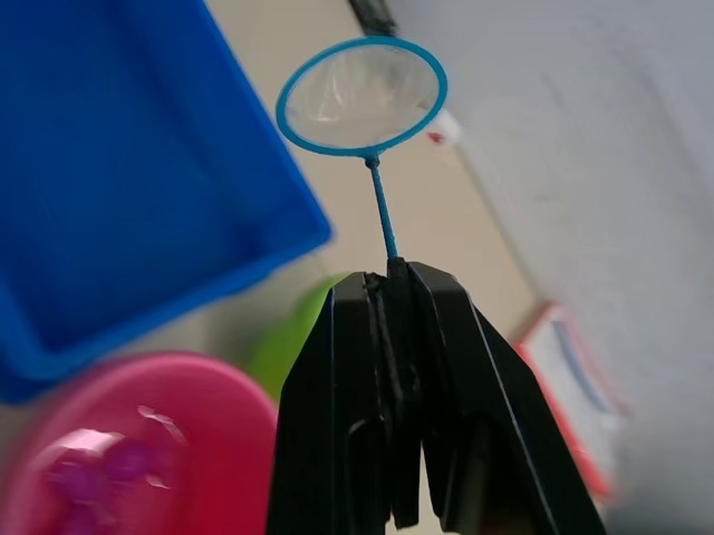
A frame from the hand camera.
Depth estimate for the surface at <224, 175>, please. (Unit: mm)
319
Is it more than 40 millimeters from the camera to the surface at <555, 433>? (Y/N)
Y
Which is more close to camera, the surface at <571, 340> or the surface at <132, 430>?
surface at <132, 430>
closer to camera: the surface at <636, 101> or the surface at <293, 180>?
surface at <293, 180>
Tell me the distance from the viewpoint to the surface at <328, 57>. (Unit: mm)
207
What's the as-the-crow-flies distance from the surface at <293, 180> to the surface at <224, 175>? (Unit: mm)
60
